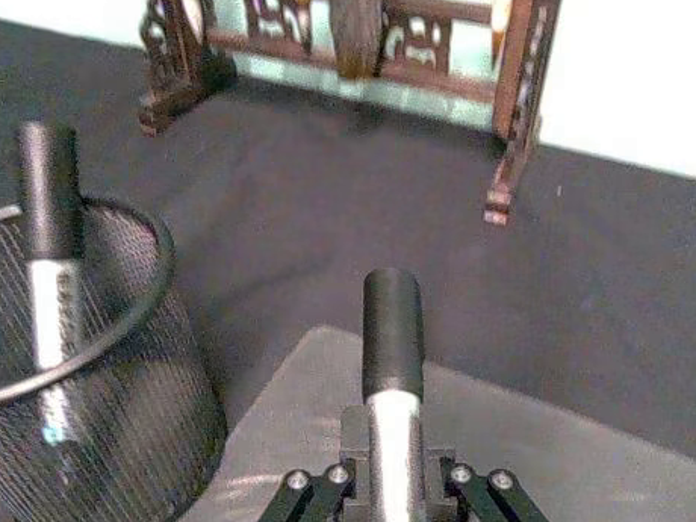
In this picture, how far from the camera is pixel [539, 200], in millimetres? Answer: 356 mm
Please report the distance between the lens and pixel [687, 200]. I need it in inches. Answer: 14 in
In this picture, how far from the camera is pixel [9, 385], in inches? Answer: 6 in
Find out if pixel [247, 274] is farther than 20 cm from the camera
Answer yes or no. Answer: yes
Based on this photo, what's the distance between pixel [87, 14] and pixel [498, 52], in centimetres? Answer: 41 cm
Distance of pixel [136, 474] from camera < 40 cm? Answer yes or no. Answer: yes
